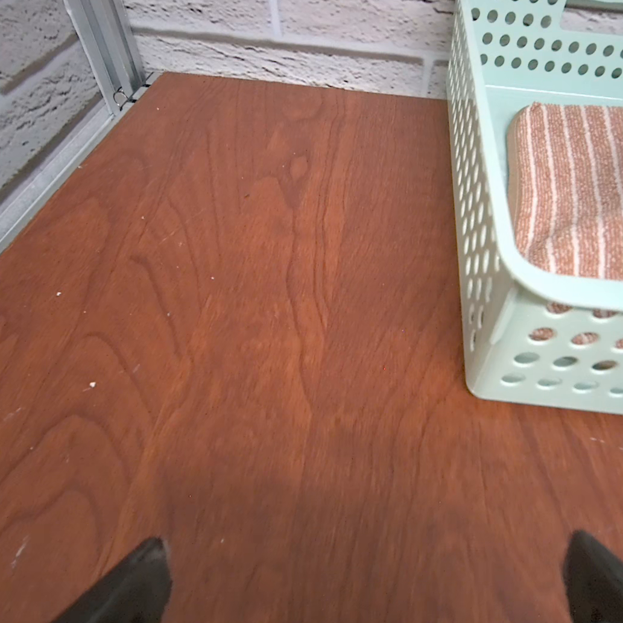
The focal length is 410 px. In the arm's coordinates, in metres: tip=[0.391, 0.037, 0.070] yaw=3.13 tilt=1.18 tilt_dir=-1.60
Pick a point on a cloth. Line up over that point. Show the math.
Cloth: pixel (610, 169)
Spot straight below the gripper: (364, 588)
Offset right in the image ≈ 0.156 m
Offset up in the image ≈ 0.210 m
Image right, in the arm's axes = (cos(yaw), sin(yaw)) = (cos(3.13), sin(3.13)) = (-1.000, 0.012)
Image up, in the arm's axes = (-sin(yaw), cos(yaw)) = (-0.012, -1.000)
Move = offset right × image right + offset up × image up = 0.156 × (-1.000, 0.012) + 0.210 × (-0.012, -1.000) = (-0.159, -0.208) m
Goal = tip + move = (0.391, 0.037) + (-0.159, -0.208) = (0.232, -0.171) m
Length of the move = √((-0.159)² + (-0.208)²) = 0.262 m
Lined up to begin with (within 0.02 m)? 0.262 ≥ 0.02, so no
